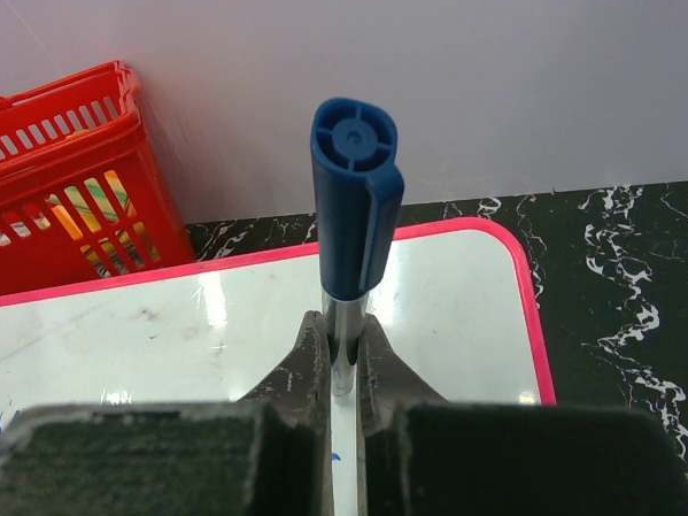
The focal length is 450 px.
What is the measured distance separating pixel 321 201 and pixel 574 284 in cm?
41.5

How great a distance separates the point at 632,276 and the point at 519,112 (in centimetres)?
20.7

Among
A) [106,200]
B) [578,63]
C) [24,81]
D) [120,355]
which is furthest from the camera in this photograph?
[24,81]

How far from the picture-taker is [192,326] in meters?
0.230

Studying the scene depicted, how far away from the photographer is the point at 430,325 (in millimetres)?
207

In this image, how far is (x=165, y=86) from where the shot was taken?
1.869 feet

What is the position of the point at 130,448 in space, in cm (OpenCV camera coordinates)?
(-1.6, 1.4, 3.3)

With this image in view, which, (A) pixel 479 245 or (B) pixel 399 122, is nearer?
(A) pixel 479 245

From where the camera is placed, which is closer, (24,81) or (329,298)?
(329,298)

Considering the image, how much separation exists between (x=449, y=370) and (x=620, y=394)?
208 millimetres

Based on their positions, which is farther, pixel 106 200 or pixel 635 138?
pixel 635 138

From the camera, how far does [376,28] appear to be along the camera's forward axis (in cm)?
46.7

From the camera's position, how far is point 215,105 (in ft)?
1.868

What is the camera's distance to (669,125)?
1.512ft

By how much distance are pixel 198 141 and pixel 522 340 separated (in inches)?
20.95

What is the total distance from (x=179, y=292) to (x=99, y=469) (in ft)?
0.705

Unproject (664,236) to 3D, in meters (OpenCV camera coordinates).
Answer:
(0.317, -0.022, 0.436)

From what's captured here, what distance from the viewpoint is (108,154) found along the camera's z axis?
336 millimetres

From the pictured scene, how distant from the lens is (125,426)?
3.4cm

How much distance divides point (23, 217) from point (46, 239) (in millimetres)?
25

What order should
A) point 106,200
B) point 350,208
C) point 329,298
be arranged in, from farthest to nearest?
1. point 106,200
2. point 329,298
3. point 350,208

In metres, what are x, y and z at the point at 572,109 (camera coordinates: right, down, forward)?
(0.242, -0.157, 0.473)

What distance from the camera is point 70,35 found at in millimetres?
554
